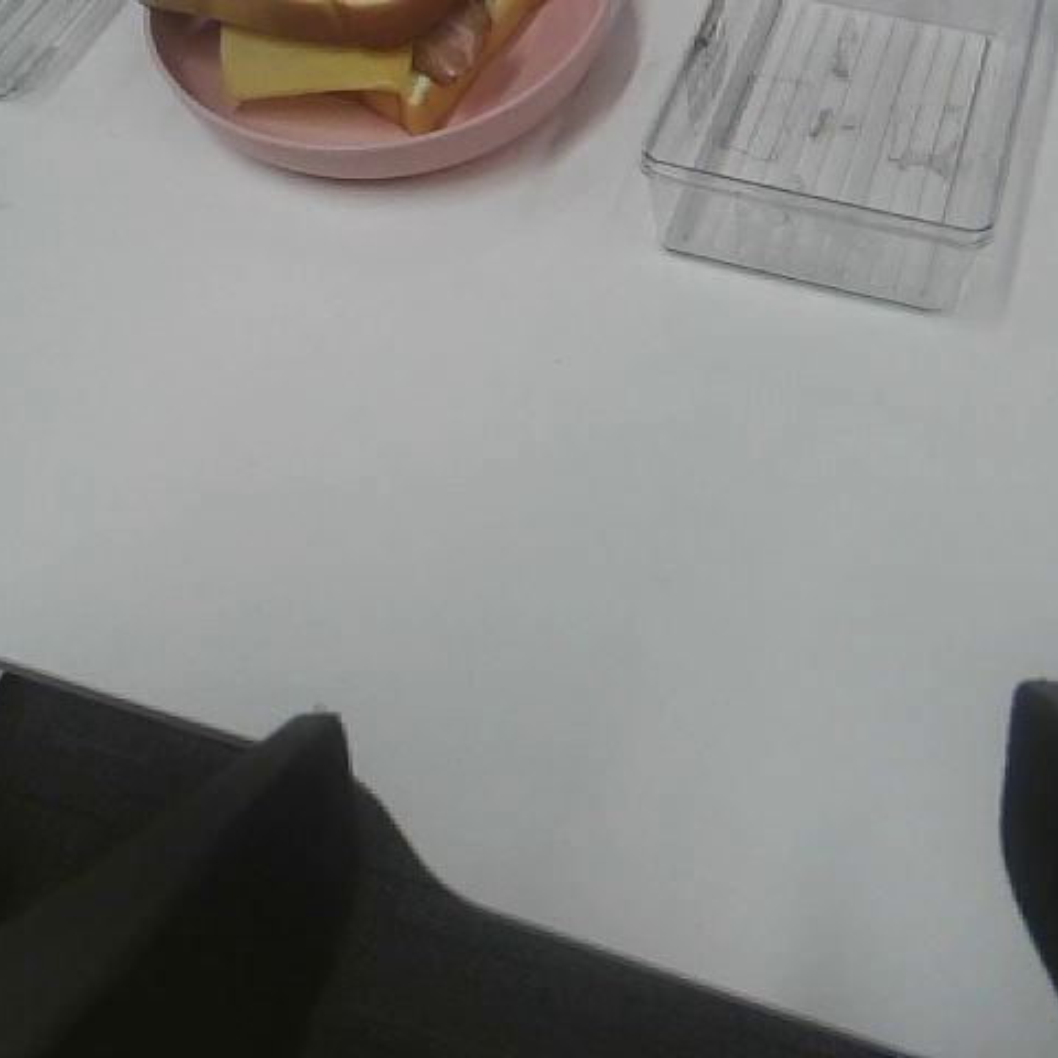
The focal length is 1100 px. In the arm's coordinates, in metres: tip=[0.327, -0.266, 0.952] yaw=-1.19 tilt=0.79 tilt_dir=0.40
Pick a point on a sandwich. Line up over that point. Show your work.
Sandwich: pixel (406, 56)
Where the gripper would land: (654, 908)
Error right in the picture ≈ -0.102 m
Error up in the picture ≈ 0.335 m
Picture right, in the arm's axes = (cos(yaw), sin(yaw)) = (cos(-1.19), sin(-1.19)) = (0.372, -0.928)
Picture up, in the arm's axes = (-sin(yaw), cos(yaw)) = (0.928, 0.372)
Move = error right · picture right + error up · picture up = -0.102 · (0.372, -0.928) + 0.335 · (0.928, 0.372) = (0.273, 0.219) m
New position = tip + move = (0.327, -0.266) + (0.273, 0.219) = (0.600, -0.047) m
Length of the move = √(0.273² + 0.219²) = 0.350 m
Lined up already (within 0.02 m)? 0.350 ≥ 0.02, so no
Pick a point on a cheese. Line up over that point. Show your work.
Cheese: pixel (265, 67)
Where the gripper would land: (654, 908)
Error right in the picture ≈ -0.163 m
Error up in the picture ≈ 0.336 m
Picture right, in the arm's axes = (cos(yaw), sin(yaw)) = (cos(-1.19), sin(-1.19)) = (0.372, -0.928)
Picture up, in the arm's axes = (-sin(yaw), cos(yaw)) = (0.928, 0.372)
Move = error right · picture right + error up · picture up = -0.163 · (0.372, -0.928) + 0.336 · (0.928, 0.372) = (0.251, 0.276) m
New position = tip + move = (0.327, -0.266) + (0.251, 0.276) = (0.578, 0.010) m
Length of the move = √(0.251² + 0.276²) = 0.373 m
Lined up already (within 0.02 m)? 0.373 ≥ 0.02, so no
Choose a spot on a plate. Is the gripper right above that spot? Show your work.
Plate: pixel (333, 137)
Where the gripper would land: (654, 908)
Error right in the picture ≈ -0.136 m
Error up in the picture ≈ 0.313 m
Picture right, in the arm's axes = (cos(yaw), sin(yaw)) = (cos(-1.19), sin(-1.19)) = (0.372, -0.928)
Picture up, in the arm's axes = (-sin(yaw), cos(yaw)) = (0.928, 0.372)
Move = error right · picture right + error up · picture up = -0.136 · (0.372, -0.928) + 0.313 · (0.928, 0.372) = (0.240, 0.243) m
New position = tip + move = (0.327, -0.266) + (0.240, 0.243) = (0.567, -0.023) m
Length of the move = √(0.240² + 0.243²) = 0.342 m
Lined up (within 0.02 m)? 0.342 ≥ 0.02, so no
